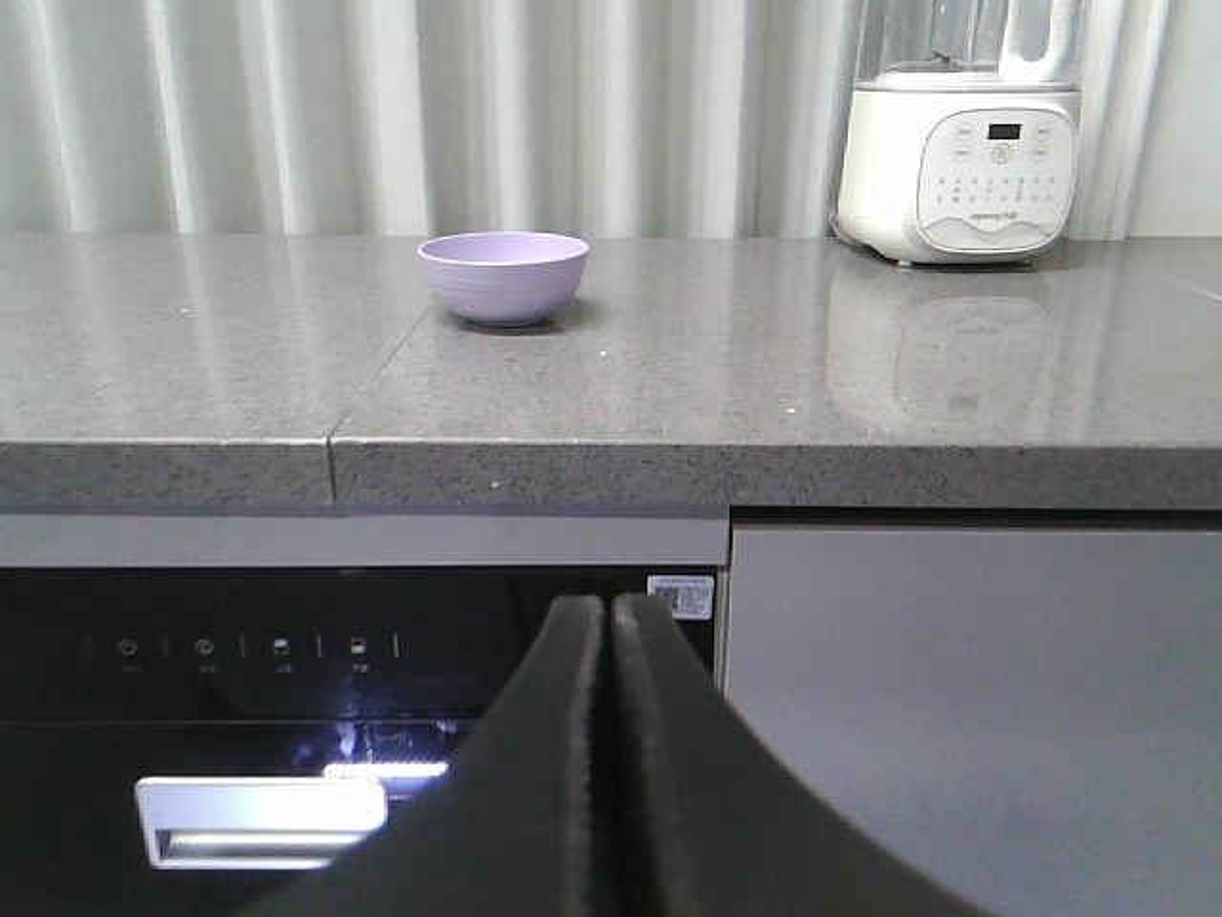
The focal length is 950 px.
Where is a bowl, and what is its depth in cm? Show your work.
Pixel: (493, 277)
Edges: (430, 278), (579, 278)
Size in pixels = 579 - 430 = 149 px
Physical size ≈ 11.1 cm
Distance from the camera = focal length * physical size / size in pixels = 950 * 11.1 / 149 = 70.8 cm
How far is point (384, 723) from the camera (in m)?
0.606
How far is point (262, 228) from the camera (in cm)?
115.9
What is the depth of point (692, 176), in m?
1.119
